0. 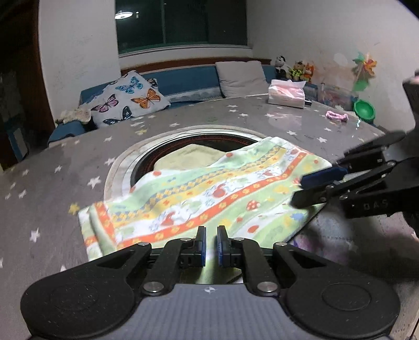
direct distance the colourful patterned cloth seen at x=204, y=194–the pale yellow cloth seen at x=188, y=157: 0.101 m
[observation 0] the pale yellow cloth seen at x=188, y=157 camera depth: 0.295 m
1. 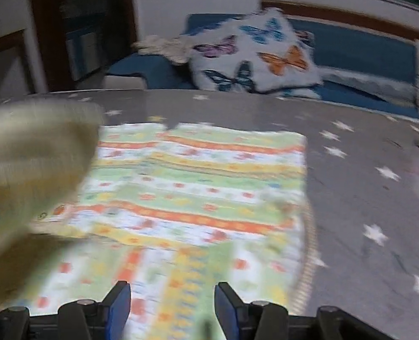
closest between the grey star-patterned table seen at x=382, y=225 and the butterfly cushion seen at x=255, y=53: the grey star-patterned table
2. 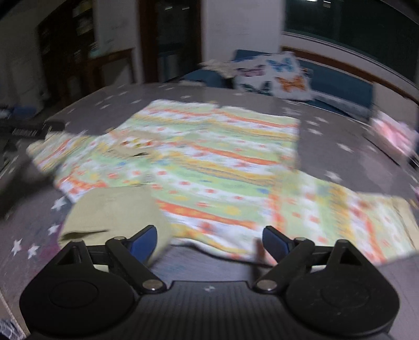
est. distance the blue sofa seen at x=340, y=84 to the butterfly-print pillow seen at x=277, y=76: 0.672 m
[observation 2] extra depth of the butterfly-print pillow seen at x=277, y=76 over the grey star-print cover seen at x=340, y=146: 0.963 m
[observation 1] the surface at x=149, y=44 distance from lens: 1.459 m
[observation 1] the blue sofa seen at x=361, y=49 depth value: 1.576 m
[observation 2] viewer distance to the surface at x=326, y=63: 1.493 m
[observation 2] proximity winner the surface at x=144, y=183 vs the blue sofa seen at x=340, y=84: the surface at x=144, y=183
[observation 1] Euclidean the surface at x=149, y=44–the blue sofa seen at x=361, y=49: 1.185 m
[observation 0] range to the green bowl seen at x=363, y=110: 1.402 m
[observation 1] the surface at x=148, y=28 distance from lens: 1.909 m
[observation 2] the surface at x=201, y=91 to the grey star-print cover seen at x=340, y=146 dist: 0.403 m
